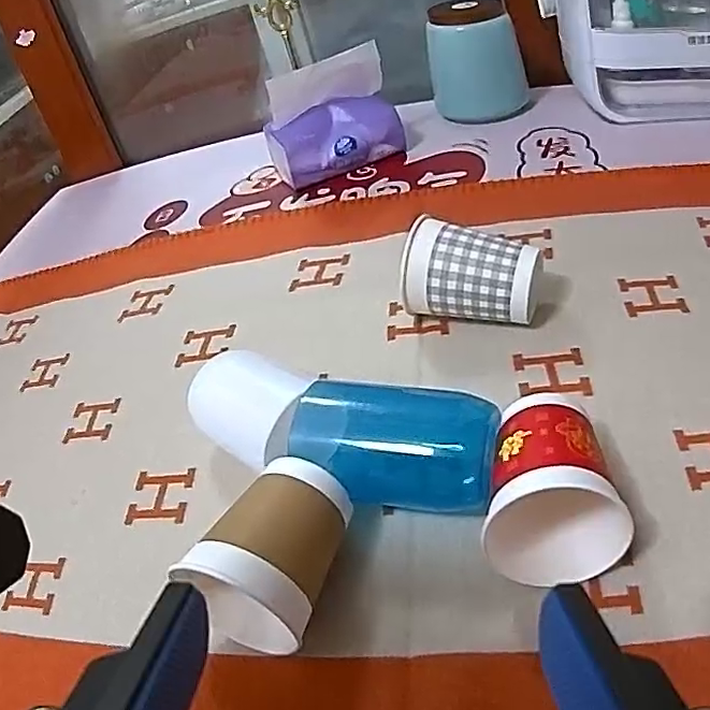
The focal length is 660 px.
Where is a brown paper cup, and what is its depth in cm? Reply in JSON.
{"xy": [260, 567], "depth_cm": 28.8}
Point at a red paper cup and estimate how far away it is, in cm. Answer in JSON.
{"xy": [559, 524], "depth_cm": 29.7}
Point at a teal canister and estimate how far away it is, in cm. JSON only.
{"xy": [475, 63], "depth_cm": 64.1}
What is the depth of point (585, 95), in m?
0.642
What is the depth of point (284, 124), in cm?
64.5
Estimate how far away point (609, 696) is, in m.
0.085
